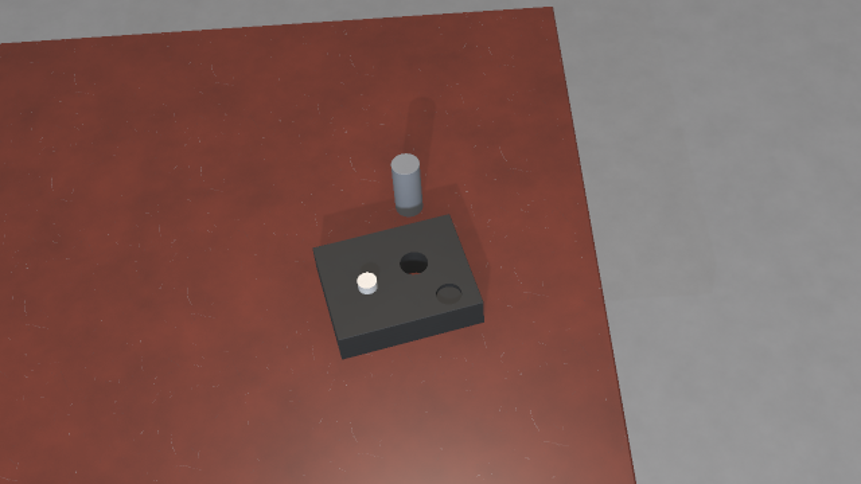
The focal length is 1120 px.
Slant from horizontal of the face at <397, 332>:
89°
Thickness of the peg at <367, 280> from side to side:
1.8 cm
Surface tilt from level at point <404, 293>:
0°
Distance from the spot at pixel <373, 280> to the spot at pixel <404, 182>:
11.0 cm
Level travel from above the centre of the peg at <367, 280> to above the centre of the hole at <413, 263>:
4.8 cm
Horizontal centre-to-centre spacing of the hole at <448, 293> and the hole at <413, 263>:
4.8 cm
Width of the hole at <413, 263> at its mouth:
2.6 cm
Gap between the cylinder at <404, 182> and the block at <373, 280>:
3.3 cm
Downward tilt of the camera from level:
52°
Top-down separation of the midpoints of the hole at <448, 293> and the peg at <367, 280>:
7.4 cm
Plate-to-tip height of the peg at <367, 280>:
0.9 cm
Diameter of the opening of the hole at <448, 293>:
2.3 cm
